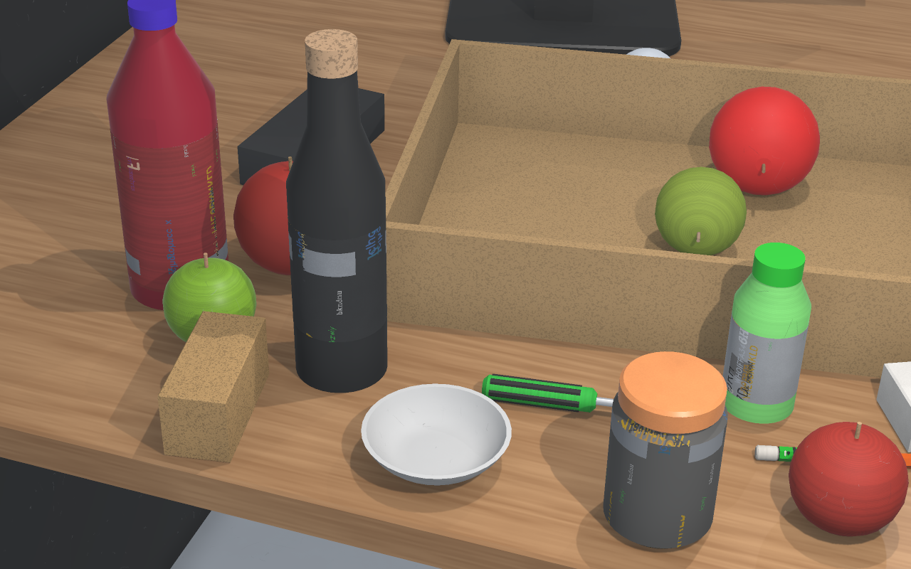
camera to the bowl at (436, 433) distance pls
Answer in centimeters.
92.9 cm
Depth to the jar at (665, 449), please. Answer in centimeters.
80.6 cm
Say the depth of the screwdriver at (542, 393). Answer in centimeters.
94.9 cm
